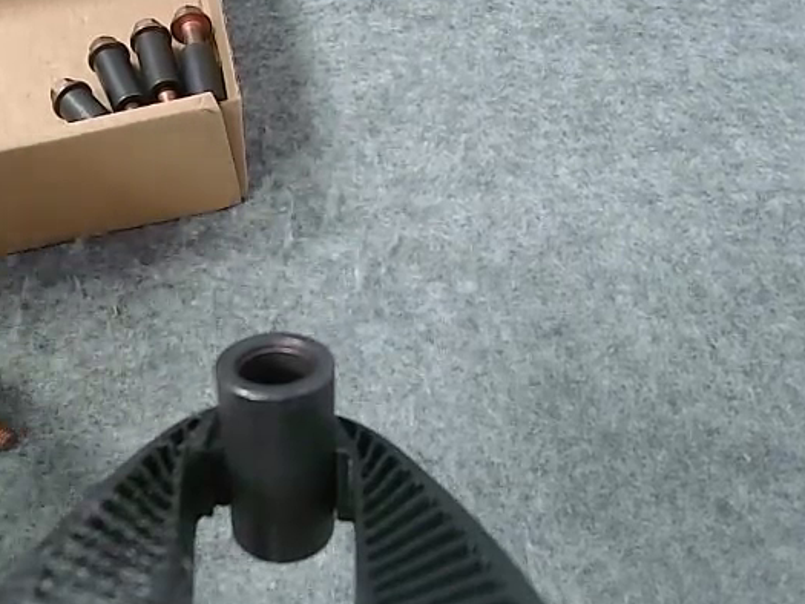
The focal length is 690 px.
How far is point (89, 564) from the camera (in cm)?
9.0
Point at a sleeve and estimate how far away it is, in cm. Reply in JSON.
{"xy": [276, 400], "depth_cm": 10.8}
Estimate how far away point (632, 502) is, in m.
0.243
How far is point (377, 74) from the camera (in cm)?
32.6
